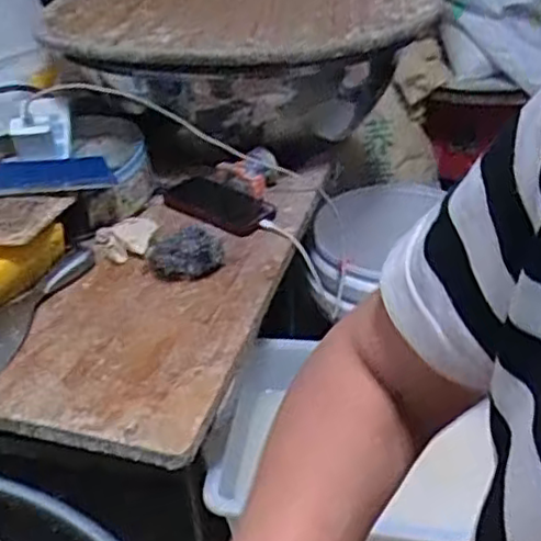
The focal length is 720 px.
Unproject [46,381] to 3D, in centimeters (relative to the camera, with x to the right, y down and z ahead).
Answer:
(-22.7, 11.2, 72.9)

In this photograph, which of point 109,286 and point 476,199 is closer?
point 476,199

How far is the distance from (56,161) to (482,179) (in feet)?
2.608

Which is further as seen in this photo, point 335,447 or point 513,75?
point 513,75

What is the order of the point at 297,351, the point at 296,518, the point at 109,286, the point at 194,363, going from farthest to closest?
the point at 297,351 > the point at 109,286 > the point at 194,363 > the point at 296,518

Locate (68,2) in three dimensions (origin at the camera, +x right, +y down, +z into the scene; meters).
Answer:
(-0.317, -0.420, 1.133)

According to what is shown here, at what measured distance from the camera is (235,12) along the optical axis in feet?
3.324

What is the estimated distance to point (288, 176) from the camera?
1.046 meters

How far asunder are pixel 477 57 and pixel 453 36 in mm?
74

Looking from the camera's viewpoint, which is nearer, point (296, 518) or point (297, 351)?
point (296, 518)

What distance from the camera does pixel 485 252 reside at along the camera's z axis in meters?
0.318

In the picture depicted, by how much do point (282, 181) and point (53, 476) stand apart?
0.558 m

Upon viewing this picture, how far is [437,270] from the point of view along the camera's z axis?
34.6 centimetres

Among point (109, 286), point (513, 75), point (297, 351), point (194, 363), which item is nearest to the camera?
point (194, 363)

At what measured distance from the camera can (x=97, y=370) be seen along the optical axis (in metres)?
0.741

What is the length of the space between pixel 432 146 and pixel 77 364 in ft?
4.120

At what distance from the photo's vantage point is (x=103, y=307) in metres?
0.833

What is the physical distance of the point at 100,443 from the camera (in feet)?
2.202

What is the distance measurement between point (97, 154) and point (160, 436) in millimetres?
505

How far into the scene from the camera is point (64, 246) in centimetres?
87.6

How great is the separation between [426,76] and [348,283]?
83.7cm

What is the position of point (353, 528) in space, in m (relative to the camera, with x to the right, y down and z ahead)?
(0.044, 0.136, 0.383)

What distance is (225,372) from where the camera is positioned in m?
0.737
